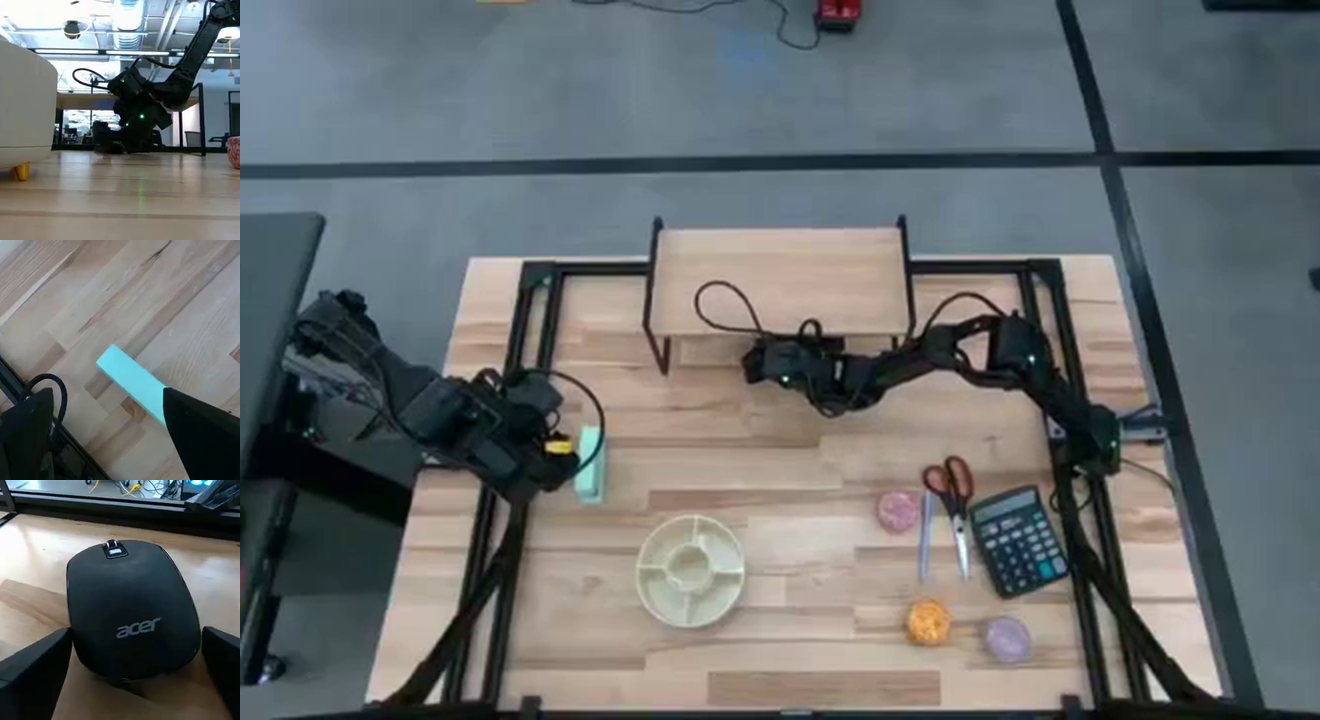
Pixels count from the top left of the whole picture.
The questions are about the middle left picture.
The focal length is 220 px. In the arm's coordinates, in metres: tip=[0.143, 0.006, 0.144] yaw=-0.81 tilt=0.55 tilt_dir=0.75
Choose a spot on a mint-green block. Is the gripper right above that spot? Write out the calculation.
Mint-green block: at (131, 384)
Going straight down, the gripper lands at: (97, 402)
Gap right in the picture ~ 0.030 m
Gap up in the picture ~ 0.017 m
Picture right, in the arm's axes = (cos(yaw), sin(yaw)) = (cos(-0.81), sin(-0.81)) = (0.689, -0.724)
Picture up, in the arm's axes = (-sin(yaw), cos(yaw)) = (0.724, 0.689)
Move = gap right * picture right + gap up * picture up = 0.030 * (0.689, -0.724) + 0.017 * (0.724, 0.689) = (0.033, -0.010) m
New position = tip + move = (0.143, 0.006) + (0.033, -0.010) = (0.176, -0.004) m
Length of the move = sqrt(0.033**2 + (-0.010)**2) = 0.034 m
Lined up (within 0.02 m)? 0.034 >= 0.02, so no
